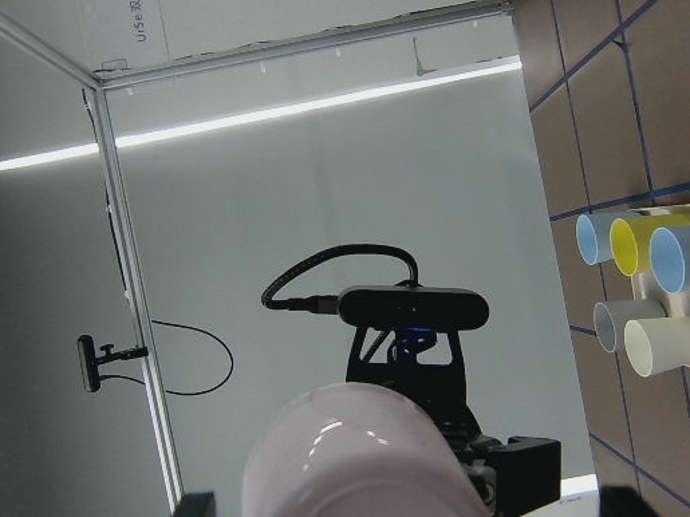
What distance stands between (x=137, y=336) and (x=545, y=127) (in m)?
0.967

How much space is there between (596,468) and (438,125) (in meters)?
1.388

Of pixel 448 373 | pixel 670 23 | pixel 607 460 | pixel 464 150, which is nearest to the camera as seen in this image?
pixel 448 373

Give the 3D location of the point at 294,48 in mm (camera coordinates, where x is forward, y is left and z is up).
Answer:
(1347, 109, 450)

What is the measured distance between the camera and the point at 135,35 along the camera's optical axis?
7.913 feet

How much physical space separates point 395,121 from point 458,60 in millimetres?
319

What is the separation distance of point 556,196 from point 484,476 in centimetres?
114.0

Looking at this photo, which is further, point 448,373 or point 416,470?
point 448,373

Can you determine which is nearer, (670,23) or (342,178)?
(670,23)

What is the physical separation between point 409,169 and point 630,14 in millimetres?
1509

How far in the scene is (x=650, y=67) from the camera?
81.2 centimetres

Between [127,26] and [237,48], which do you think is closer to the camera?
[237,48]

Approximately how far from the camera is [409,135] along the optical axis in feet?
7.656

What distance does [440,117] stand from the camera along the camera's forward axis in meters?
2.322

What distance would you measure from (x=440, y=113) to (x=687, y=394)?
163.5cm

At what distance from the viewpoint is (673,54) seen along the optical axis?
2.465ft

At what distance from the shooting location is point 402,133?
2335mm

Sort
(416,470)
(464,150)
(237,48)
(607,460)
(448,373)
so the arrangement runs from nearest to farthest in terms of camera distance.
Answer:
1. (416,470)
2. (448,373)
3. (607,460)
4. (237,48)
5. (464,150)

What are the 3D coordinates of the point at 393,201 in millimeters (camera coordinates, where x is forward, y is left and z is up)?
(2344, -183, 215)

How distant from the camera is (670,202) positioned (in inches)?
32.36

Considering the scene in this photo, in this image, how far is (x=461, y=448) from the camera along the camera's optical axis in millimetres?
267

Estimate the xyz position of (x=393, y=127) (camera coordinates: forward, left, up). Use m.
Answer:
(2.336, -0.182, 0.490)

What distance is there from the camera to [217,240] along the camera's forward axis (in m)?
2.386
